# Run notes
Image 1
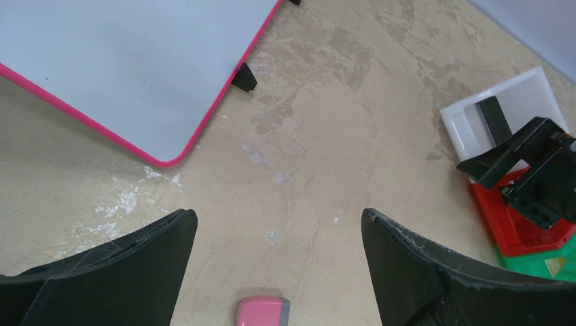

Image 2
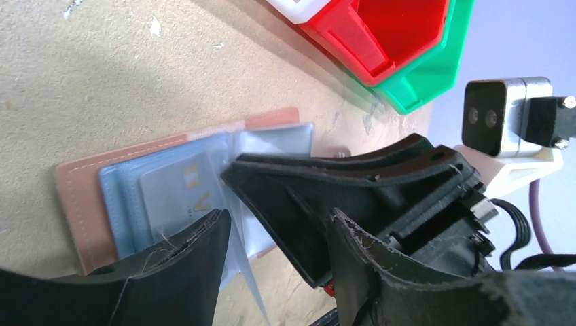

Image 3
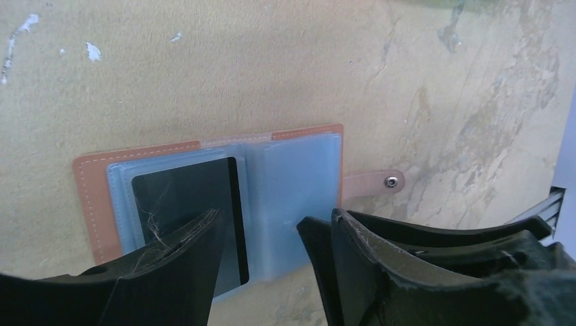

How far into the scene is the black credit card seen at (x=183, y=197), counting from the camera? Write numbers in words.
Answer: Fifteen centimetres
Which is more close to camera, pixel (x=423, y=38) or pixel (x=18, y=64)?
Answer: Pixel (x=18, y=64)
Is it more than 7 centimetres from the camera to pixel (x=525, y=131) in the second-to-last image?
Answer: Yes
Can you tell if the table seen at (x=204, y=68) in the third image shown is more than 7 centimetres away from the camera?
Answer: Yes
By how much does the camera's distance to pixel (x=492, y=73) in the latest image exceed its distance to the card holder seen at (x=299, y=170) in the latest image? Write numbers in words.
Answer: Twelve centimetres
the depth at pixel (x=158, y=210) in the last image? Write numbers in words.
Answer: Fifteen centimetres
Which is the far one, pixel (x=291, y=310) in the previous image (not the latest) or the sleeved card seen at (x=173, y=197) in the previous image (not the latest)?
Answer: Pixel (x=291, y=310) in the previous image (not the latest)
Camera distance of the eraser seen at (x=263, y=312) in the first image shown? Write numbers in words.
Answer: Thirty centimetres
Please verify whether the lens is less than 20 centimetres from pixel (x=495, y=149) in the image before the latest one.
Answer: Yes
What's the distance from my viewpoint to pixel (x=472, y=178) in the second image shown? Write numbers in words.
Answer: Thirteen centimetres
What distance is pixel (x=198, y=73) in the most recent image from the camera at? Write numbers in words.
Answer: Fifteen centimetres
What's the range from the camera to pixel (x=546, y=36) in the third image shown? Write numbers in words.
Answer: Thirty-six centimetres
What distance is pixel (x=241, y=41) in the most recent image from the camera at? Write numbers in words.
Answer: Sixteen centimetres
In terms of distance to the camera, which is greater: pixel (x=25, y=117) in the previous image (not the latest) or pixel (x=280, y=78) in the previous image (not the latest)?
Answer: Pixel (x=280, y=78) in the previous image (not the latest)
